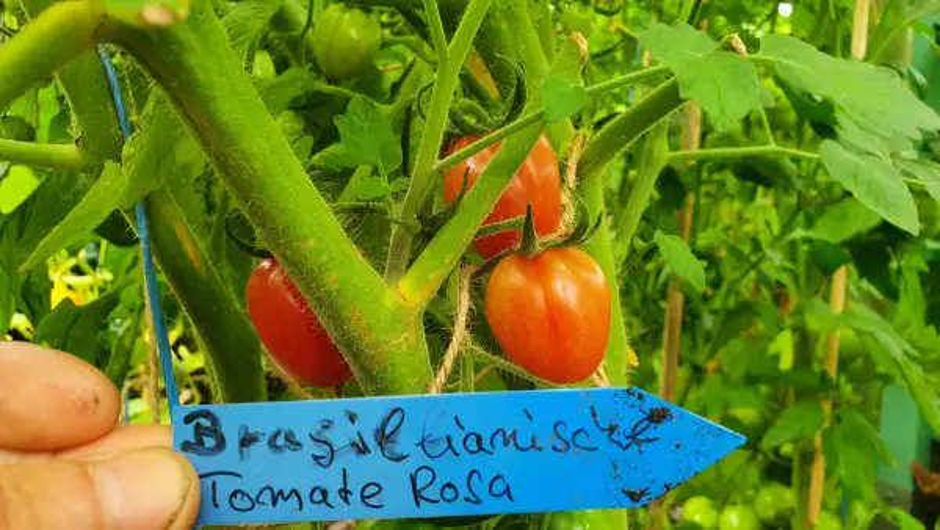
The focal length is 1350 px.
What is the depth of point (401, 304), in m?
0.322
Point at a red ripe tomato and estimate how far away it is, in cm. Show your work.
Position in the image: (550, 312)
Endpoints: (517, 254), (586, 377)
Apparent size = sqrt((586 - 517)^2 + (377 - 254)^2) = 141 px
True size: about 3.6 cm
Distance = focal length * true size / apparent size = 1350 * 3.6 / 141 = 34.5 cm
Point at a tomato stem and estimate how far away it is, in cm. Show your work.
Position in the image: (480, 199)
Endpoints: (411, 300), (580, 43)
Apparent size = sqrt((580 - 411)^2 + (300 - 43)^2) = 308 px
True size: about 7.3 cm
Distance = focal length * true size / apparent size = 1350 * 7.3 / 308 = 32.0 cm
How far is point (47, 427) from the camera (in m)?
0.310
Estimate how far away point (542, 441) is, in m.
0.313
